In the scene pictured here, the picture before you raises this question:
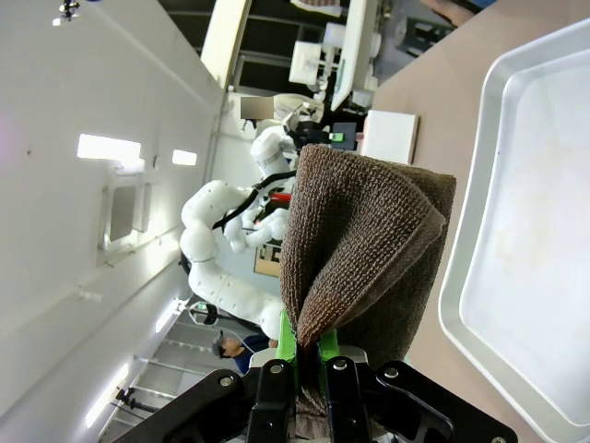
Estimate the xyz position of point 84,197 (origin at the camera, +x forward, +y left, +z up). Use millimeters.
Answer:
(2251, 1640, 243)

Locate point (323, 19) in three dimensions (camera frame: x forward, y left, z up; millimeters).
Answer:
(4846, -455, 3459)

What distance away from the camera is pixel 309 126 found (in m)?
1.053

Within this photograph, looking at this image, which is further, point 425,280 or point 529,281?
point 529,281

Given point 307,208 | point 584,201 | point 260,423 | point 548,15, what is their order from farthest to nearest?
point 548,15
point 584,201
point 307,208
point 260,423

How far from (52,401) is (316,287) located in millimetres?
2928

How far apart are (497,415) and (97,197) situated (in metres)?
2.904

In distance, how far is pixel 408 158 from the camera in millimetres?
663

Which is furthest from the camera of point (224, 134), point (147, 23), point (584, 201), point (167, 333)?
point (224, 134)

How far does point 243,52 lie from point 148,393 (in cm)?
523.0

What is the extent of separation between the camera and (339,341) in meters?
0.124

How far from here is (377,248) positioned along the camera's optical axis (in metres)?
0.108

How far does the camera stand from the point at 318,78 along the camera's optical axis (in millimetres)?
4869

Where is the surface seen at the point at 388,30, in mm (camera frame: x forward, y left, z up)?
(3006, -969, 2058)

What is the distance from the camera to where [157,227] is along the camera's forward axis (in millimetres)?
3903

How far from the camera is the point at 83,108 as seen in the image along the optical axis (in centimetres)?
198.0

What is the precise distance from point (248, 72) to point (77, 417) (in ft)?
17.750

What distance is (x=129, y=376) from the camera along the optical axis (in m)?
3.359

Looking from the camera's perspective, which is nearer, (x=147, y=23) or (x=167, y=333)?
(x=147, y=23)

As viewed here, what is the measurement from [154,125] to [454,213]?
11.399ft

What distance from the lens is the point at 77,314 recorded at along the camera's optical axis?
2.325 metres

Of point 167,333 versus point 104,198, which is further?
point 167,333

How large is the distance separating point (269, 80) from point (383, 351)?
5777 mm
